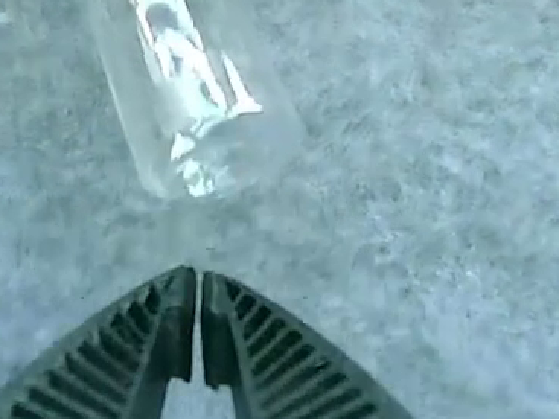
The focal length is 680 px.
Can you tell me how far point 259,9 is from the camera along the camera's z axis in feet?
0.694

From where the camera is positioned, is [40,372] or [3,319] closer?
[40,372]

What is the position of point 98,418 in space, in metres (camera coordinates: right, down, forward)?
(-0.024, 0.027, 0.092)

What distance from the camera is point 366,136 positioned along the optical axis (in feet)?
0.639

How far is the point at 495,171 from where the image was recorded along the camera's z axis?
19.3 centimetres

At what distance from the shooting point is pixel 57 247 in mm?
171

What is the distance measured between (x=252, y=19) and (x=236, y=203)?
0.211 feet

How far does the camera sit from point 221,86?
0.197 meters

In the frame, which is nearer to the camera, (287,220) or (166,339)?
(166,339)

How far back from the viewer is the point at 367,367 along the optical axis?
0.167 metres

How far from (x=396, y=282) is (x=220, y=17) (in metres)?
0.097

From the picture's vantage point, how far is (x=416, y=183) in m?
0.190

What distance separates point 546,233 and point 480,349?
3.8cm

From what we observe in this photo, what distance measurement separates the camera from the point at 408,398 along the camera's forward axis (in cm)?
16.5

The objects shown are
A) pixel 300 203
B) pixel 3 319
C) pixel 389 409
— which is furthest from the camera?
pixel 300 203

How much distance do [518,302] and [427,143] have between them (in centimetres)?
4.9

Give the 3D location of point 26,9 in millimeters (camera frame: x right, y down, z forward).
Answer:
(-77, -61, 203)

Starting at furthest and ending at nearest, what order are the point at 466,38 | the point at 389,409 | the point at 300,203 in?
the point at 466,38 > the point at 300,203 > the point at 389,409

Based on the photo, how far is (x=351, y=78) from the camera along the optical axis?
20.3cm

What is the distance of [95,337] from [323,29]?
13.2cm

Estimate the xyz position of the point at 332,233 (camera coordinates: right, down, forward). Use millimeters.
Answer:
(14, 6, 180)

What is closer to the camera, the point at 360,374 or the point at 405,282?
the point at 360,374

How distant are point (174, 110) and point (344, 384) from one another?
4.44 inches
